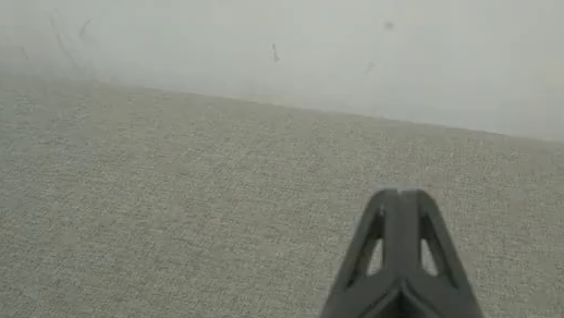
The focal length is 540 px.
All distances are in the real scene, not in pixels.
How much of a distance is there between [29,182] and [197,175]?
0.11 meters

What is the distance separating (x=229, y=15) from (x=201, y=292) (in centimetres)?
38.0

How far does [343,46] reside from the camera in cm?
58.4

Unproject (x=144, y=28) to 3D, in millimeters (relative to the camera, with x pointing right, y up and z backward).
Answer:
(-156, 151, -662)

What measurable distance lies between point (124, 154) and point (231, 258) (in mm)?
144

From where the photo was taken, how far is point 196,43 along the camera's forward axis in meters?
0.65

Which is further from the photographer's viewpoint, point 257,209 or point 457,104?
point 457,104

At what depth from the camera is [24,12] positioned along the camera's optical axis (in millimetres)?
707

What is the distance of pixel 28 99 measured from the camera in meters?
0.50

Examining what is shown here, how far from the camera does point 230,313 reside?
11.45 inches

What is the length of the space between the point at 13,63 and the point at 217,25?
1.004 feet

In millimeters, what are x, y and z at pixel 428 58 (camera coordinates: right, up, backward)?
(155, 108, -556)

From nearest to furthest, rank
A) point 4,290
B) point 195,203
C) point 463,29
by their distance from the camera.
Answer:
point 4,290, point 195,203, point 463,29

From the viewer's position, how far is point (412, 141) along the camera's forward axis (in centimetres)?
43.3

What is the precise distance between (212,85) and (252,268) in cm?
40.2

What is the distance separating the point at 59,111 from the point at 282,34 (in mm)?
235

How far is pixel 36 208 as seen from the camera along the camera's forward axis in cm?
37.2

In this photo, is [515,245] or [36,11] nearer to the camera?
[515,245]

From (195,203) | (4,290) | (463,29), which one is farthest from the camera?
(463,29)

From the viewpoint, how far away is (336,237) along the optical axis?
0.33m

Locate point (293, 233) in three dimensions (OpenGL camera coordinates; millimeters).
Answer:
(8, -46, -338)

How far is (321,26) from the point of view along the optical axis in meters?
0.58

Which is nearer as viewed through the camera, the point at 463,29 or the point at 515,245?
the point at 515,245
